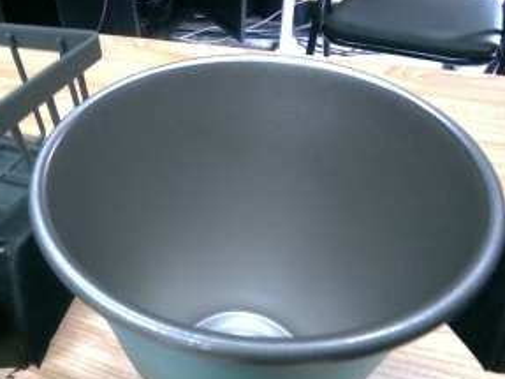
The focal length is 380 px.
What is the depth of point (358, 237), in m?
0.10
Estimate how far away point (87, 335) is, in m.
0.17
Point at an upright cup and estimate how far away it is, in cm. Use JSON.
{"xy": [266, 230], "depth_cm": 13.2}
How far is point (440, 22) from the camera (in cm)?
84.7
